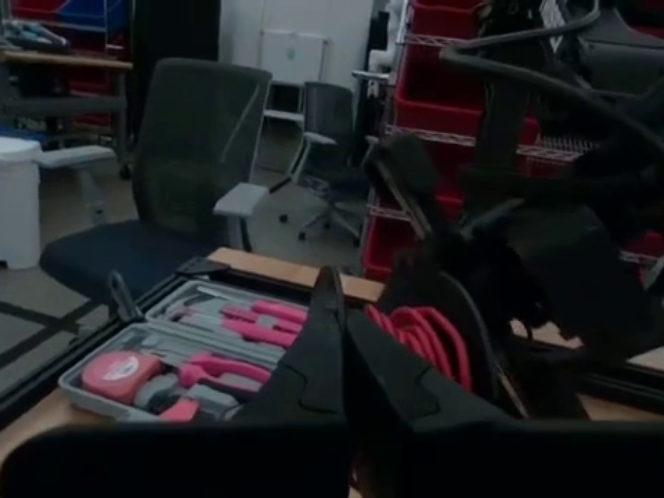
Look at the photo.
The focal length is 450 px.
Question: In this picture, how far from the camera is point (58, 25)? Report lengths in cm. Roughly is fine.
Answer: It's 391cm away.

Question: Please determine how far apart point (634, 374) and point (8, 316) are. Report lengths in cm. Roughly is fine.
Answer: About 210cm, straight-line.

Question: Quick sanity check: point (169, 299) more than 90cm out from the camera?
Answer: No

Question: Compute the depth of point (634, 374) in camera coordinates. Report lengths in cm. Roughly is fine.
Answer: 58cm.

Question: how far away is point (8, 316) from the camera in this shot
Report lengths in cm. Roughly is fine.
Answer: It's 177cm away.

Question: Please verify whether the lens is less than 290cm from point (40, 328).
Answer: Yes

